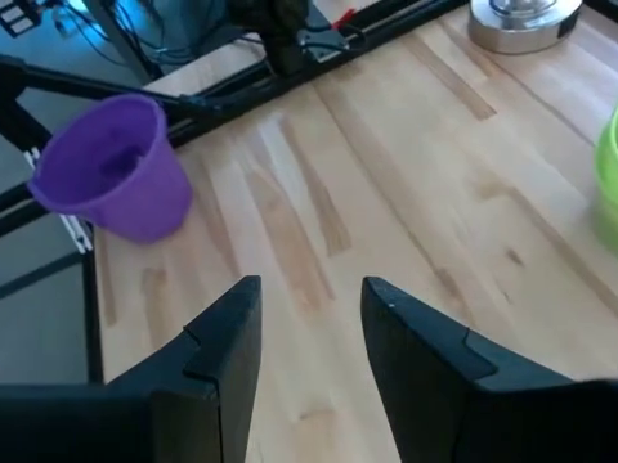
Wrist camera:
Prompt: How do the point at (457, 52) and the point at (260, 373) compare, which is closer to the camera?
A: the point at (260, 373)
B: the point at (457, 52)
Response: A

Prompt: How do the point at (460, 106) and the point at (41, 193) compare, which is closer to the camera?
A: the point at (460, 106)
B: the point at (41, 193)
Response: B

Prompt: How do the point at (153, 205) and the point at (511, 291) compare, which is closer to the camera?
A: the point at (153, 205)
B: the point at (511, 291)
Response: B

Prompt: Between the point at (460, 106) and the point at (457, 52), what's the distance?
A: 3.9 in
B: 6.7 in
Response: A

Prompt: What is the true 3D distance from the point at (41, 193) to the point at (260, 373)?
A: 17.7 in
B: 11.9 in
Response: B

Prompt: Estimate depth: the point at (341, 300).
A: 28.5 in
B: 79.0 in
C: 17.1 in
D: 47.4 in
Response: C

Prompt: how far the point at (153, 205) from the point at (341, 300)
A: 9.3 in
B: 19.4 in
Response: A

